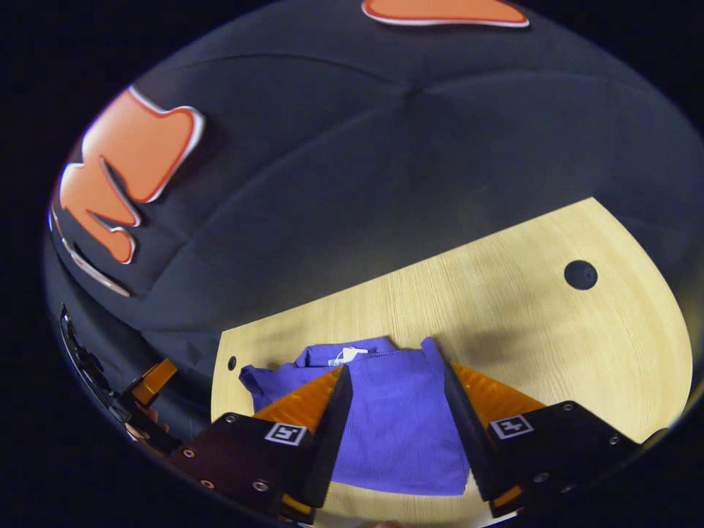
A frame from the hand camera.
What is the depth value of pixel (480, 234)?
34.4 cm
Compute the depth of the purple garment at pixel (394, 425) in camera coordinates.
24.4 cm
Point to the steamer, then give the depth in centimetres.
No steamer in this image
